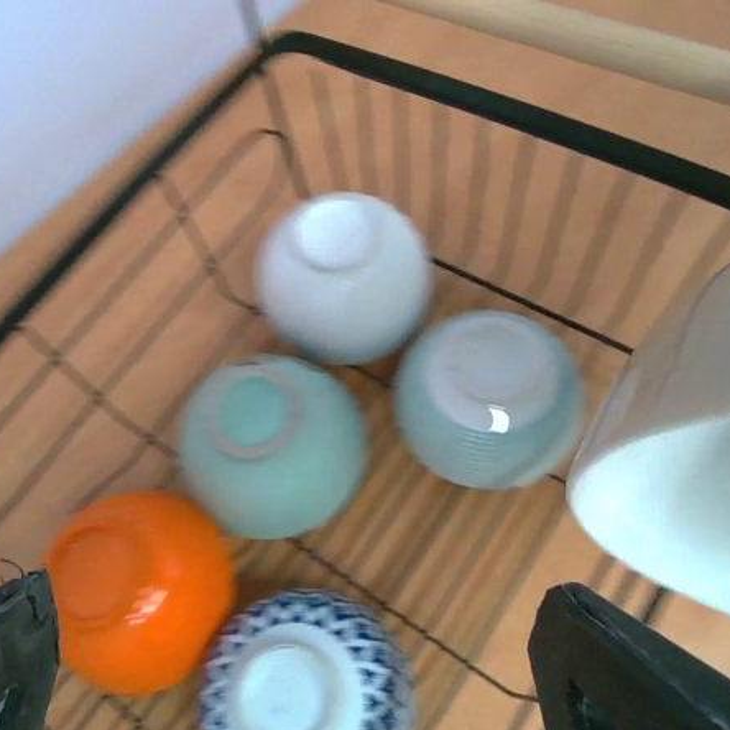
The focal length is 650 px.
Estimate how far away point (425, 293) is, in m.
0.410
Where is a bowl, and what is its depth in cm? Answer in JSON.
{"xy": [306, 702], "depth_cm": 30.0}
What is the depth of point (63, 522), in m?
0.438
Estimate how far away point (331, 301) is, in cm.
38.8
